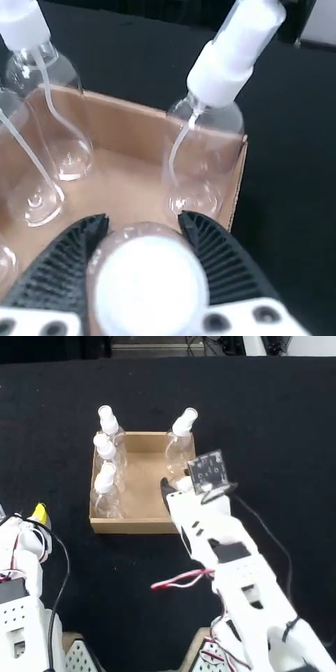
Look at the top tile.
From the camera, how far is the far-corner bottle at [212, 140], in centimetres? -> 15.3 cm
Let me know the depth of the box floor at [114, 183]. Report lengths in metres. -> 0.230 m
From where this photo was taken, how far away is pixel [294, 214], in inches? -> 8.7 in
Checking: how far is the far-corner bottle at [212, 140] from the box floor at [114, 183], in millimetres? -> 100 mm
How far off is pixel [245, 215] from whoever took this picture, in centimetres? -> 22.0 cm
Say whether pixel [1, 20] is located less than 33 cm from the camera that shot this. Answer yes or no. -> Yes
